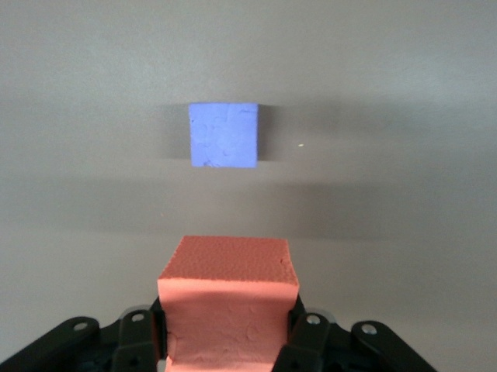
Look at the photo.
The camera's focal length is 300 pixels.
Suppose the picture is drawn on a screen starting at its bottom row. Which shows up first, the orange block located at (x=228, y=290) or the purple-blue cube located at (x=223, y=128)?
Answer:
The orange block.
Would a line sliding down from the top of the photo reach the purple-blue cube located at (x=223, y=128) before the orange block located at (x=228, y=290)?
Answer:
Yes.
